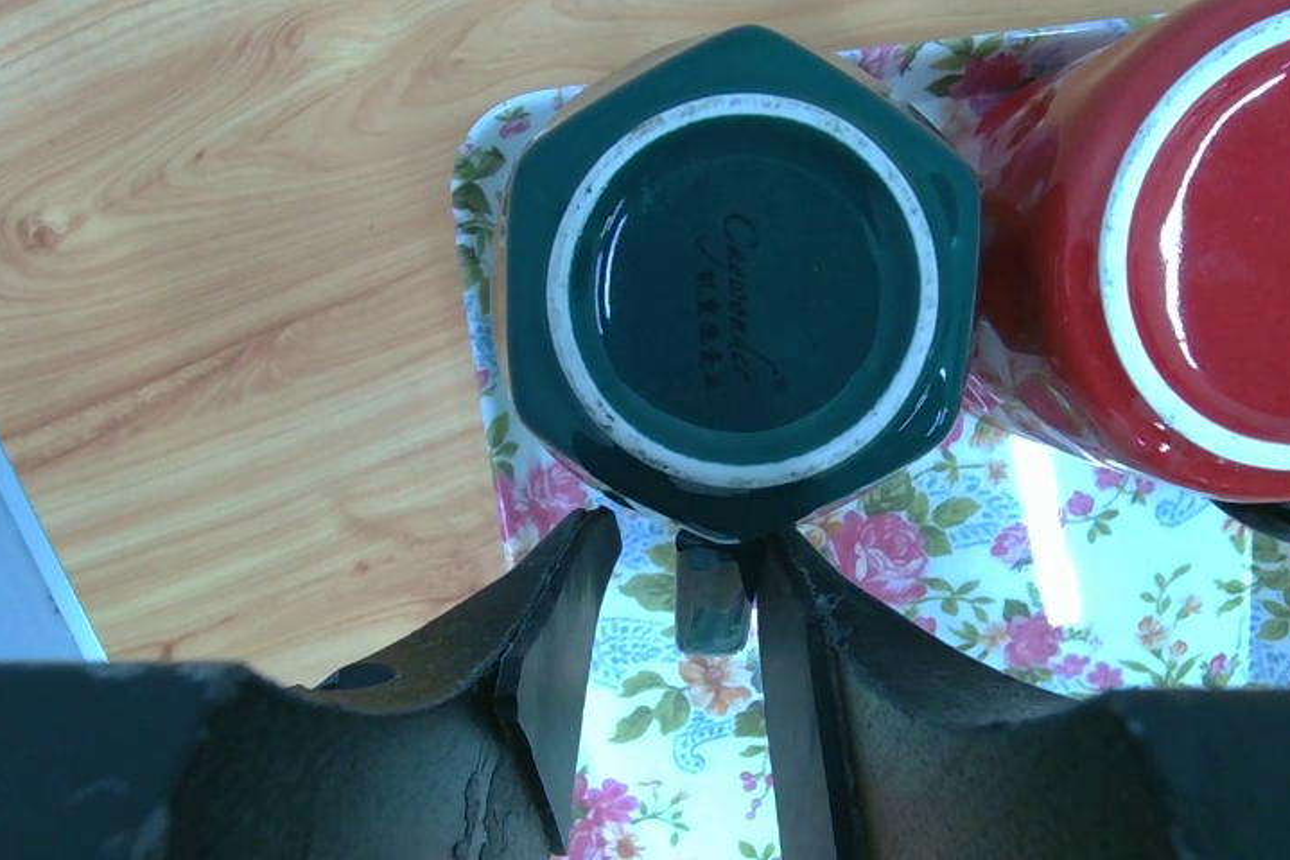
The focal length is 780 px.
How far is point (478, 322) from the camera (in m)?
0.19
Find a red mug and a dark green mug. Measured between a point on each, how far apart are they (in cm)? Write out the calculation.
Red mug: pixel (1204, 311), depth ≈ 11.4 cm
Dark green mug: pixel (734, 272), depth ≈ 10.6 cm
Offset in the image plane ≈ 7.0 cm
Depth offset = 11.4 - 10.6 = 0.8 cm
Total distance = sqrt(offset in the image plane^2 + depth offset^2) = sqrt(7.0^2 + 0.8^2) = 7.0 cm
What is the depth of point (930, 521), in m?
0.21
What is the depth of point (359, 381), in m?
0.21
